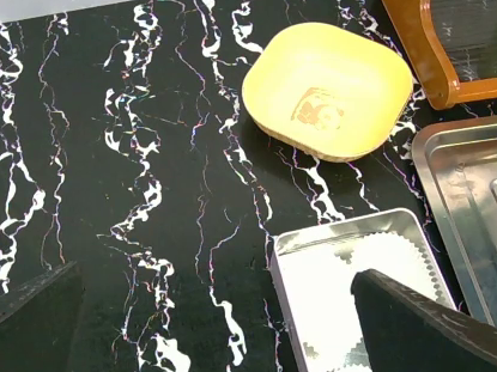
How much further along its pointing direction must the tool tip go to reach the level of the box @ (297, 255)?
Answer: Roughly 13.6 centimetres ahead of the tips.
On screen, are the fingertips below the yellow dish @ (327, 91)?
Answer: Yes.
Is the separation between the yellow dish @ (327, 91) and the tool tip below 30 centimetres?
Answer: No.
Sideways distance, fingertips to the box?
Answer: Something like 5.7 centimetres to the right.
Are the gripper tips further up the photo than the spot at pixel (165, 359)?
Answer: Yes.
